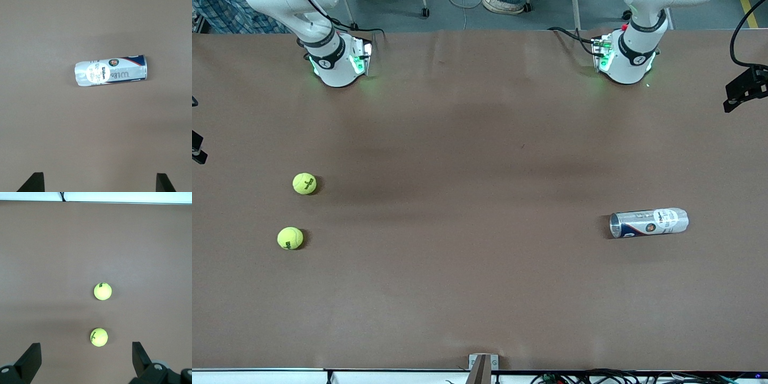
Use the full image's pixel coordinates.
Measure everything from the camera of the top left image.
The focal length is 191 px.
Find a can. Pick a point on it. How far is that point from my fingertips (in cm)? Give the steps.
Where the fingertips would meet: pixel (100, 184), depth ~ 16.4 cm
Can: pixel (111, 72), depth ~ 55.3 cm
Forward = object depth - fingertip depth = 55.3 - 16.4 = 38.9 cm
Right of the fingertips ~ 0.8 cm
Down from the fingertips ~ -17.9 cm
Total distance = sqrt(forward**2 + right**2 + down**2) = sqrt(38.9**2 + 0.8**2 + (-17.9)**2) = 42.8 cm
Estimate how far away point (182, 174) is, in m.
0.694
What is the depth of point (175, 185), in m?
0.704
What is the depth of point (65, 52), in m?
0.612
